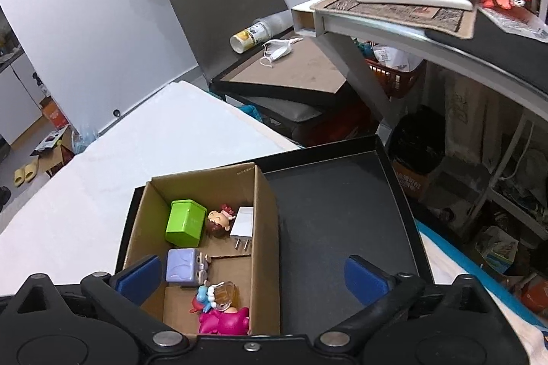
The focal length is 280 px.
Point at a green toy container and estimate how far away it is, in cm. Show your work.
Position in the image: (187, 216)
Opposite edges: (168, 220), (202, 227)
Apparent span = √((202 - 168)² + (227 - 220)²) = 35 px
True span ≈ 4.9 cm
Distance = focal length × true span / apparent span = 280 × 4.9 / 35 = 39.2 cm
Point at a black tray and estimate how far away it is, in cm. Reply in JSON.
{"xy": [342, 204], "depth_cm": 39.0}
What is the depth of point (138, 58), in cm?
147.1
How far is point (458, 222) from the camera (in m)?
0.78
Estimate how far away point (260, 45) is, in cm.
81.0
